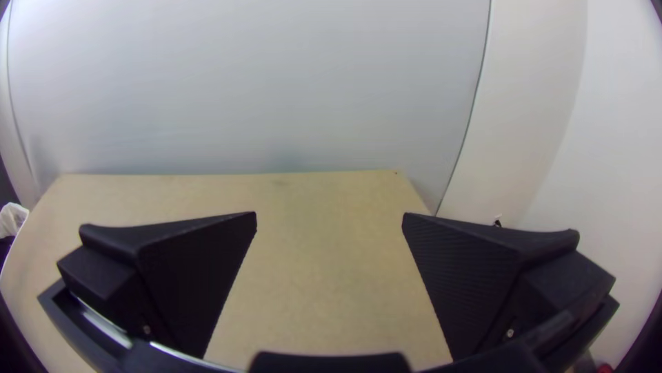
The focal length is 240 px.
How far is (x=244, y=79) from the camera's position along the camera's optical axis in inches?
19.33

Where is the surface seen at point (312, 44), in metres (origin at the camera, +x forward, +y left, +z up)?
(0.482, 0.043, 0.252)

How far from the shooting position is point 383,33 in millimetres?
496

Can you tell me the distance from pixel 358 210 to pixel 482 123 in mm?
560

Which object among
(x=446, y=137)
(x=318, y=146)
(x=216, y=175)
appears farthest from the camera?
(x=446, y=137)

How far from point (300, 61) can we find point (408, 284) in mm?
491

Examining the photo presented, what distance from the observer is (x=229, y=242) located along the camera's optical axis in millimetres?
80

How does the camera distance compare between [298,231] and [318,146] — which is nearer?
[298,231]

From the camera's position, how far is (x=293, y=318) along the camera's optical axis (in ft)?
0.889

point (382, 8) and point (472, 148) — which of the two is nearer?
point (382, 8)

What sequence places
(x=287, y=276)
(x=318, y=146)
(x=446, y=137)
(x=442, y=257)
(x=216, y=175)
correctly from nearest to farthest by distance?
(x=442, y=257) < (x=287, y=276) < (x=216, y=175) < (x=318, y=146) < (x=446, y=137)

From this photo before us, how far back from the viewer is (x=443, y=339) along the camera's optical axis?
9.29 inches

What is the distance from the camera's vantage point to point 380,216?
1.512 feet

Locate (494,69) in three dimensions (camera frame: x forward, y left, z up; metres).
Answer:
(0.589, -0.523, 0.285)

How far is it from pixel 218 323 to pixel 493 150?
99.1 centimetres

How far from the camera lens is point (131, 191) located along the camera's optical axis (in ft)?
1.440

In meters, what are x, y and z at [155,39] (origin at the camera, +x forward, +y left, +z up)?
(0.382, 0.408, 0.276)

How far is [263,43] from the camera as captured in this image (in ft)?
1.506

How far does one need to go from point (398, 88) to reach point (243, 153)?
1.415 ft

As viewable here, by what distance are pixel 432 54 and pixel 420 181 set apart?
0.415 metres

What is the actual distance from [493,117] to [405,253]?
0.624 meters

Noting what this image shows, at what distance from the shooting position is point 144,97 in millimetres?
443

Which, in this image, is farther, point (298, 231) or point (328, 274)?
point (298, 231)
